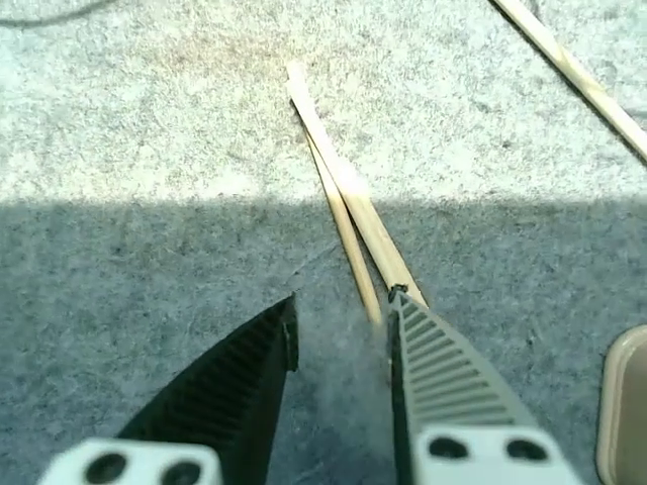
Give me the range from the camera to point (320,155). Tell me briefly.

Approximately 18.2 cm.

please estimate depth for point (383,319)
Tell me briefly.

Close to 18.2 cm.

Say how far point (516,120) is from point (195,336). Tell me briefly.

Best guess: 15.4 cm.

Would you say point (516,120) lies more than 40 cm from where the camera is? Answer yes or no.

no

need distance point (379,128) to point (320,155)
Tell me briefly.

Just about 2.6 cm.

